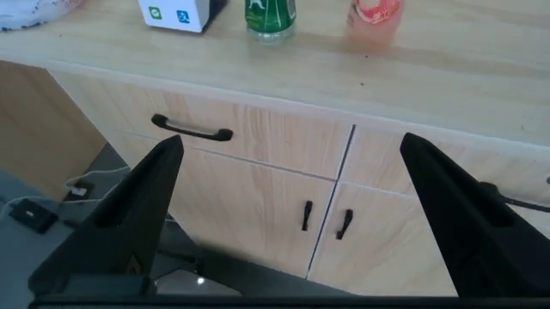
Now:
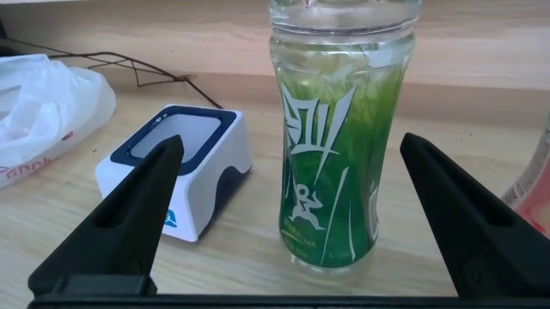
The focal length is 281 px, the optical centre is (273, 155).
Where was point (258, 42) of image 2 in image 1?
out of view
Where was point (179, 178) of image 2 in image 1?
out of view
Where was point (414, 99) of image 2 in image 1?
out of view
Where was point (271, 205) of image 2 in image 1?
[243, 14]
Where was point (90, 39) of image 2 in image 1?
out of view
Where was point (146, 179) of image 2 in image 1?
on the gripper
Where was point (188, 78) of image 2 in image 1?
out of view
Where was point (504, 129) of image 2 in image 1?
out of view
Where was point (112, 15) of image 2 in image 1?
out of view
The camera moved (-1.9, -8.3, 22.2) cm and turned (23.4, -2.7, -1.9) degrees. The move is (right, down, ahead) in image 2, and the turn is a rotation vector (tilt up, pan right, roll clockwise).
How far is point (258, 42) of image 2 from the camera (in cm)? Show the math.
Same point in image 1: out of view, so can't triangulate
Depth by eye ≈ 55.1 cm
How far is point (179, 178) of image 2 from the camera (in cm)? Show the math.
Same point in image 1: out of view, so can't triangulate
Depth by eye ≈ 23.5 cm
